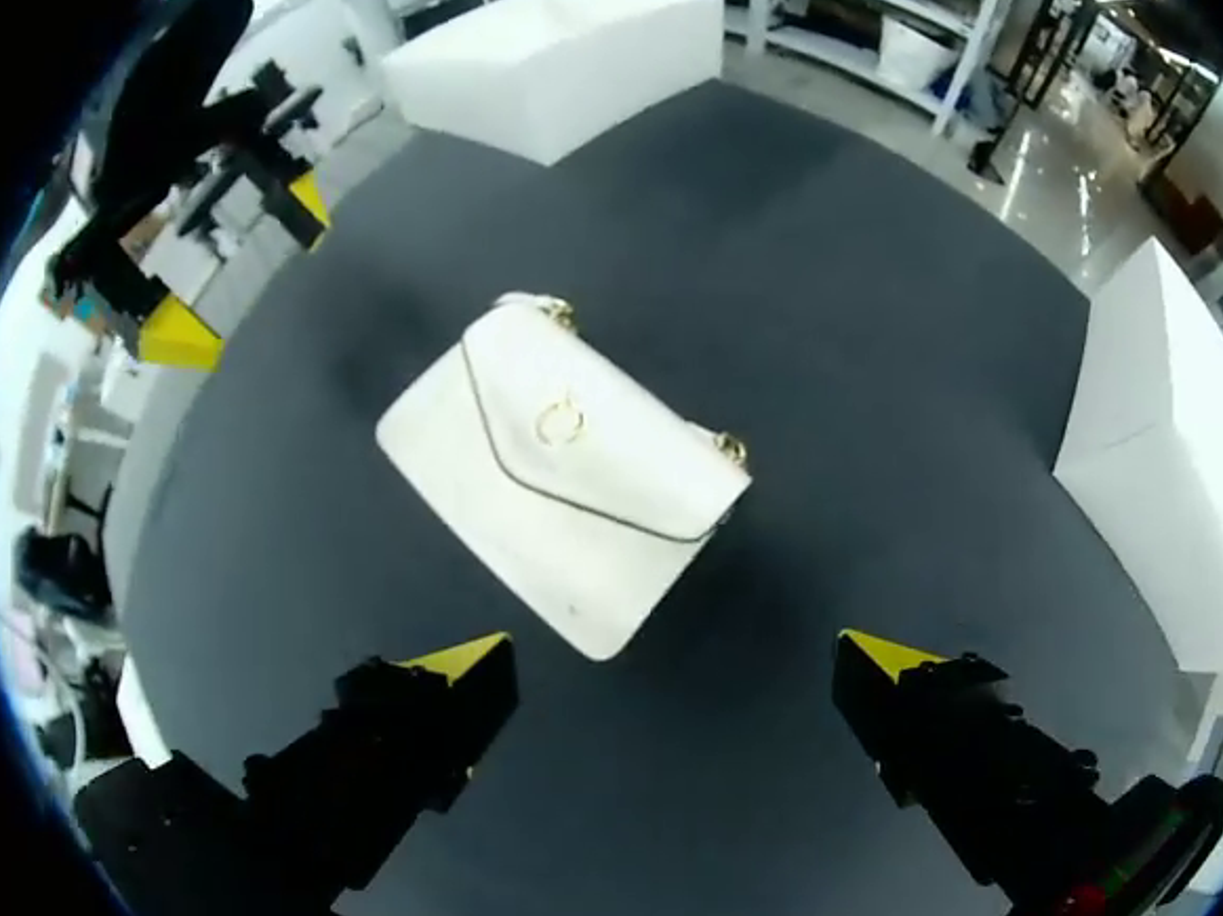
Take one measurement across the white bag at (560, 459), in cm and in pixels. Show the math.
True span ≈ 13.0 cm
Opposite edges: (480, 561), (628, 376)
Span in the image = √((628 − 480)² + (561 − 376)²) = 237 px
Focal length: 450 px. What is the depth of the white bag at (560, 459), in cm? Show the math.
Depth = focal length × true span ÷ span in the image = 450 × 13.0 ÷ 237 = 24.7 cm
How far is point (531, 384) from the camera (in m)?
0.24
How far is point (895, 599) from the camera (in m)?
0.26
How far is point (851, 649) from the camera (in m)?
0.10
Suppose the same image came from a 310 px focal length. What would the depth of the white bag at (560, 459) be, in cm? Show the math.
Depth = focal length × true span ÷ span in the image = 310 × 13.0 ÷ 237 = 17.0 cm
